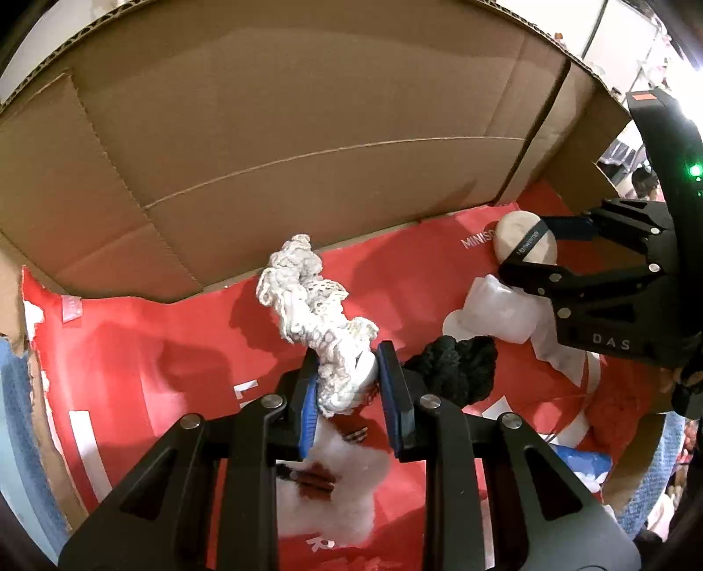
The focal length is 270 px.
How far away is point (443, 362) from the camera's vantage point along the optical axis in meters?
0.105

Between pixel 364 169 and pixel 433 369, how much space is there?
90 mm

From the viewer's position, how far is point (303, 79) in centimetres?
6.5

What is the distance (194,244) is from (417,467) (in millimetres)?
146

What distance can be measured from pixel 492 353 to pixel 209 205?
0.133 m

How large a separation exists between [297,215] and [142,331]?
0.098 meters

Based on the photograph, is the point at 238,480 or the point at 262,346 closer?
the point at 238,480

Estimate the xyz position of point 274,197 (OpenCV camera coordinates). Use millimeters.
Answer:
(-30, -34, 104)

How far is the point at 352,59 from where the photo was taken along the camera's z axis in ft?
0.207

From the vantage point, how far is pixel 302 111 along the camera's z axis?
75 millimetres

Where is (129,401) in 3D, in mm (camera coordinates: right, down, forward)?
(-98, 54, 82)

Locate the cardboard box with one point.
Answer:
(264,132)

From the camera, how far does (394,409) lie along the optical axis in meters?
0.075

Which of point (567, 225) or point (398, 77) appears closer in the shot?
point (398, 77)

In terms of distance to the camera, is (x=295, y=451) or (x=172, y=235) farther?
(x=172, y=235)

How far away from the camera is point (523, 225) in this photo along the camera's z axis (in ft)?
0.547

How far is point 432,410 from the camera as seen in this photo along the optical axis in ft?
0.233

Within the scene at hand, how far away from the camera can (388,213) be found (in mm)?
150
